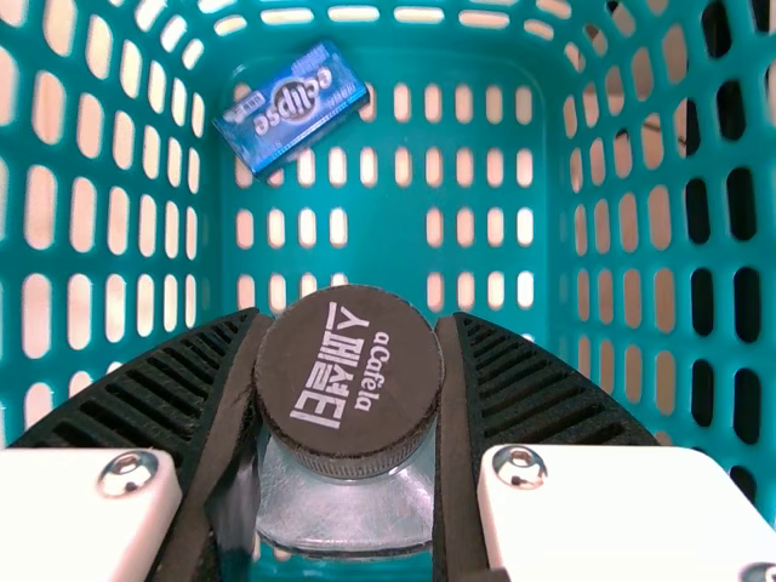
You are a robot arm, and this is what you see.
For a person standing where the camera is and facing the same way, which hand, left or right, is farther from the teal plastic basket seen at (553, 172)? left
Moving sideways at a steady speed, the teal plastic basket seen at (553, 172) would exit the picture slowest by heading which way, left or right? left
